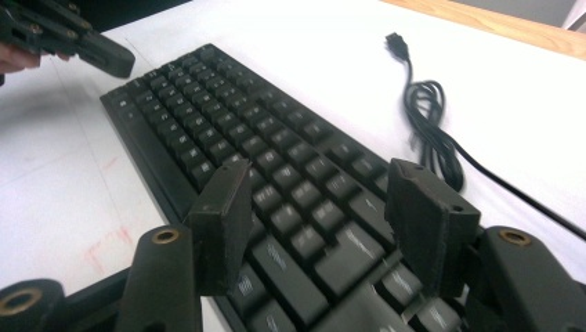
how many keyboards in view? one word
One
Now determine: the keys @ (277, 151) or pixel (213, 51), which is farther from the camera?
Pixel (213, 51)
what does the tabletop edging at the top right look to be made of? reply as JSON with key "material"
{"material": "wood"}
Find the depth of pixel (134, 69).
About 34.6 cm
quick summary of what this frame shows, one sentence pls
A black keyboard and its coiled USB cable lie on a white surface, with dark gripper jaws in the foreground and part of another dark gripper or tool at the upper left.
